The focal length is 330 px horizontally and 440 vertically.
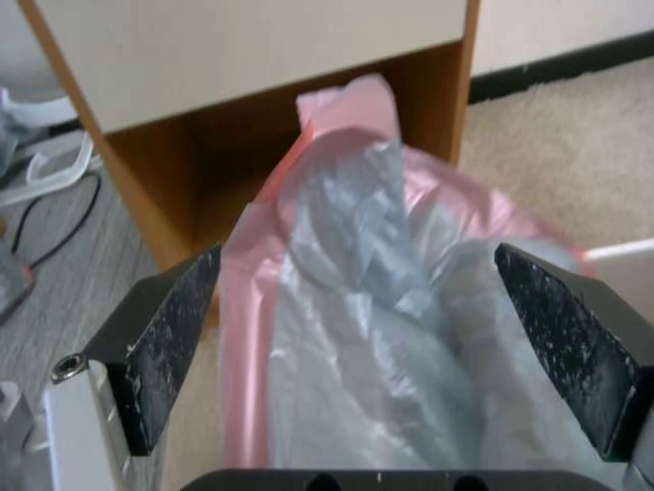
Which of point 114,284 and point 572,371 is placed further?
point 114,284

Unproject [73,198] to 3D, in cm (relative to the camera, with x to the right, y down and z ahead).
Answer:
(-58.8, -8.3, 76.3)

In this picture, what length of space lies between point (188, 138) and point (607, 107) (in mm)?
902

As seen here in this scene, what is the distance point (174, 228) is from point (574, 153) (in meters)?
0.761

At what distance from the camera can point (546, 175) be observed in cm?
65.1

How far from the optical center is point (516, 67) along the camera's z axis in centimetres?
77.4

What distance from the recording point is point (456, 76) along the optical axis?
35.9 centimetres

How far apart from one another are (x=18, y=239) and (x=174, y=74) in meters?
0.662

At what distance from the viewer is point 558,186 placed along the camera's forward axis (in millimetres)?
632

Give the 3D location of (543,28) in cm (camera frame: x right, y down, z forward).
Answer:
(48.1, -36.2, 73.2)

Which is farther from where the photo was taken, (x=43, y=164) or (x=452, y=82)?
(x=43, y=164)

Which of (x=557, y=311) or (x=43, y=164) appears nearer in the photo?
(x=557, y=311)

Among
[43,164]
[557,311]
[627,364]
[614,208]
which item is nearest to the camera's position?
[627,364]

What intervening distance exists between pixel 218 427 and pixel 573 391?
0.433 m

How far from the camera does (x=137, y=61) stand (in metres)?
0.289

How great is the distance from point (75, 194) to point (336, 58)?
2.472 feet

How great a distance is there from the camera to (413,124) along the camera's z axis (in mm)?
510

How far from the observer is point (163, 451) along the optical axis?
432mm

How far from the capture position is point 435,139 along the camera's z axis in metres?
0.439

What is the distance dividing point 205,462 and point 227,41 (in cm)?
36.5

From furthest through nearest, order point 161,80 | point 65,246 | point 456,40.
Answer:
point 65,246
point 456,40
point 161,80

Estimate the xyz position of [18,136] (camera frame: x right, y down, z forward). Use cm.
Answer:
(-79.5, -21.2, 85.0)

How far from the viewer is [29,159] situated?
0.858 metres
